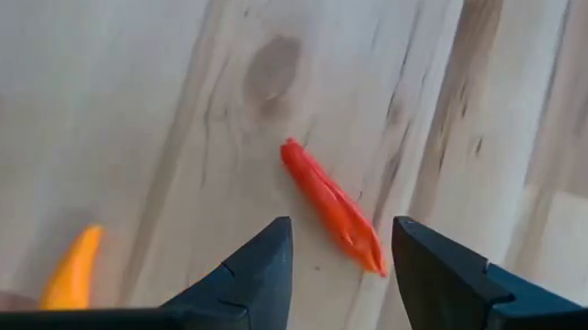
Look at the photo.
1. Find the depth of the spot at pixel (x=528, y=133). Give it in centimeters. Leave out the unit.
14.5
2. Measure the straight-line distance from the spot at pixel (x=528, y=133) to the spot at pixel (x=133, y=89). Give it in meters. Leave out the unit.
0.154
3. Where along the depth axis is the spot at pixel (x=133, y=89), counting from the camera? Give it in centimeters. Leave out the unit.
13.6
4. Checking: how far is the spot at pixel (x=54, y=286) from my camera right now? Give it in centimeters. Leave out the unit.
12.2
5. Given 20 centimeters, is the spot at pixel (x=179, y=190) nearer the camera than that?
yep
